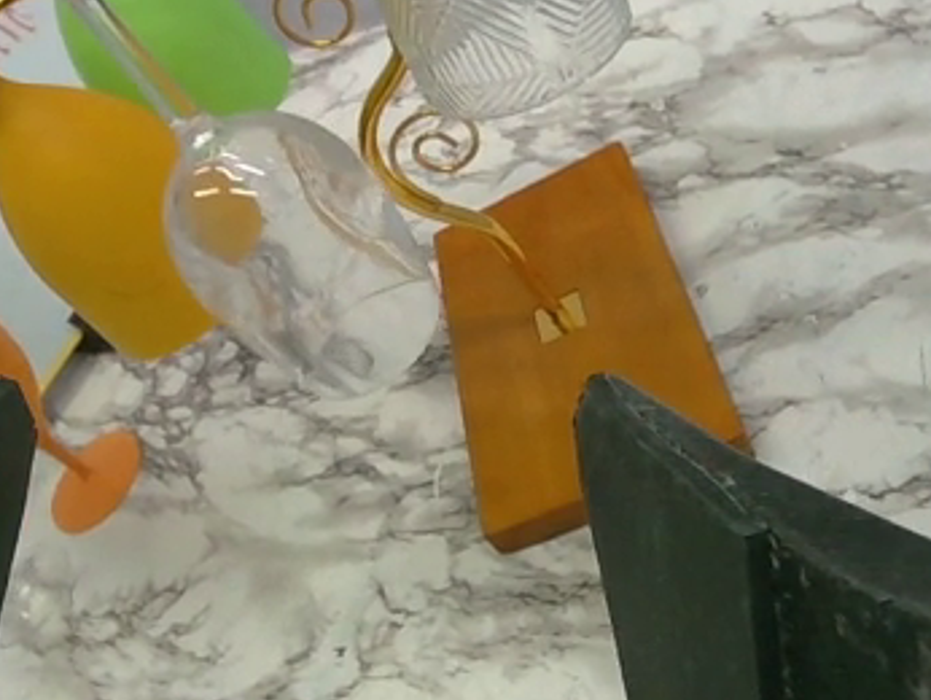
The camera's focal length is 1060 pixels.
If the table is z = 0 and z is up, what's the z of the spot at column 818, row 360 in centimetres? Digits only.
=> 0.0
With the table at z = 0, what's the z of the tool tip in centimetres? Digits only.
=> 30.1
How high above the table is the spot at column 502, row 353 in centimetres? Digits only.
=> 2.1
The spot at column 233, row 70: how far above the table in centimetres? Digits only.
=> 20.8
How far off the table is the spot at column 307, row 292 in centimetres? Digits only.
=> 21.2
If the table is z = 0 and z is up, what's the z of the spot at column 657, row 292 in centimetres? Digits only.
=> 2.1
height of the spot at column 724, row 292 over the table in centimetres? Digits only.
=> 0.0
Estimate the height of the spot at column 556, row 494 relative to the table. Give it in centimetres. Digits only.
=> 2.1
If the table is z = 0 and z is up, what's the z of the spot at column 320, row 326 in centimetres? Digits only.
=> 19.8
